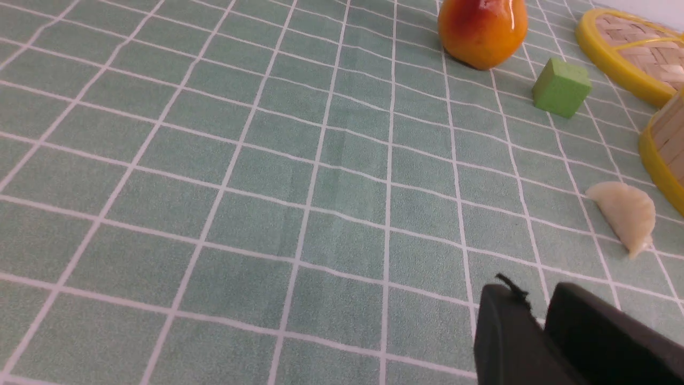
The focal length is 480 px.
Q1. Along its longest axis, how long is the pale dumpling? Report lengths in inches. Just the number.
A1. 2.0

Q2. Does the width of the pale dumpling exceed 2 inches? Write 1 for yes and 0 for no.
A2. 0

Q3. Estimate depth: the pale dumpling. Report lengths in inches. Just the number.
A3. 13.1

